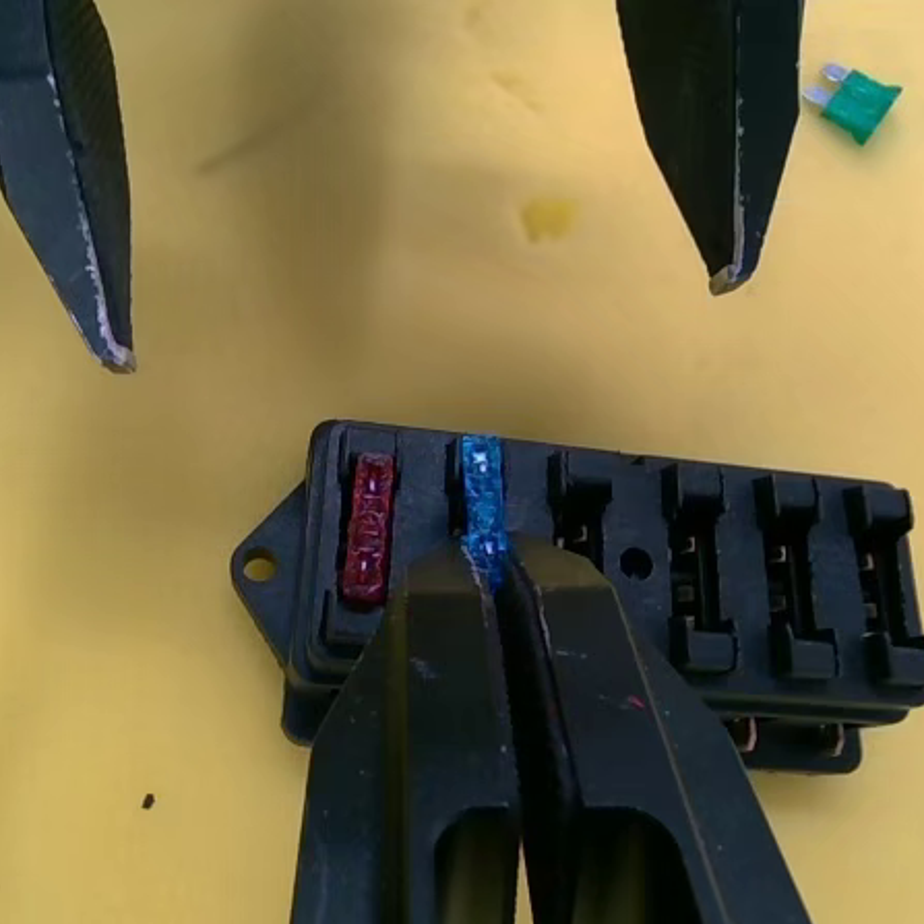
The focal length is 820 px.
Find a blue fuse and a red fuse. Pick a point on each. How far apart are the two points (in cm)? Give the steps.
Blue fuse: at (476, 482), depth ≈ 11.1 cm
Red fuse: at (368, 528), depth ≈ 10.9 cm
Difference in the image plane ≈ 1.6 cm
Depth difference = 11.1 − 10.9 = 0.2 cm
Total distance = √(difference in the image plane² + depth difference²) = √(1.6² + 0.2²) = 1.6 cm
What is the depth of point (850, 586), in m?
0.118
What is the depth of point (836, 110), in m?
0.179
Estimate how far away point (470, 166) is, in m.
0.162
